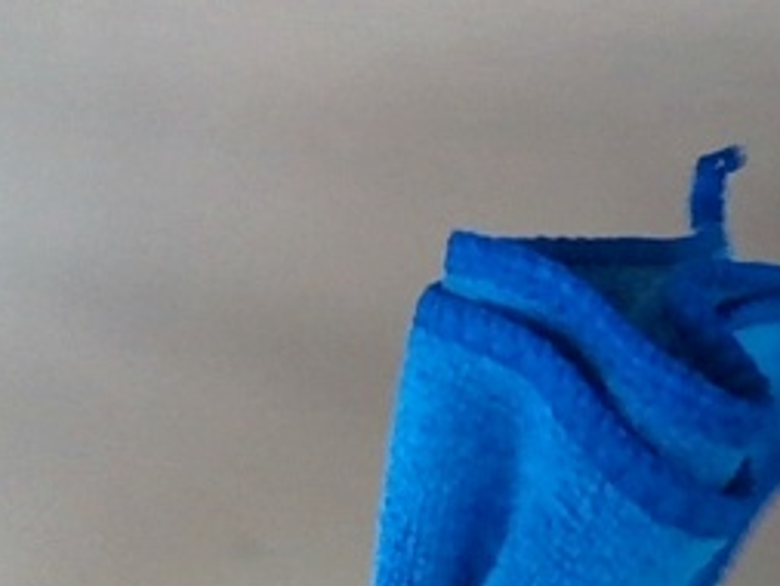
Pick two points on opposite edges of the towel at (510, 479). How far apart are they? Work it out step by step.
Physical span ≈ 4.4 cm
Opposite edges: (388, 440), (735, 551)
Span in the image = √((735 − 388)² + (551 − 440)²) = 364 px
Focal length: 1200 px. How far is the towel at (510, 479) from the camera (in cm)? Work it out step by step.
Distance = focal length × physical span ÷ span in the image = 1200 × 4.4 ÷ 364 = 14.5 cm
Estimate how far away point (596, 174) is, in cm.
40.8
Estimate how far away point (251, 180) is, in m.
0.528
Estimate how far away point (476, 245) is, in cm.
14.1
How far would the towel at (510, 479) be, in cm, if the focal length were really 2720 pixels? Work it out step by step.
Distance = focal length × physical span ÷ span in the image = 2720 × 4.4 ÷ 364 = 32.9 cm
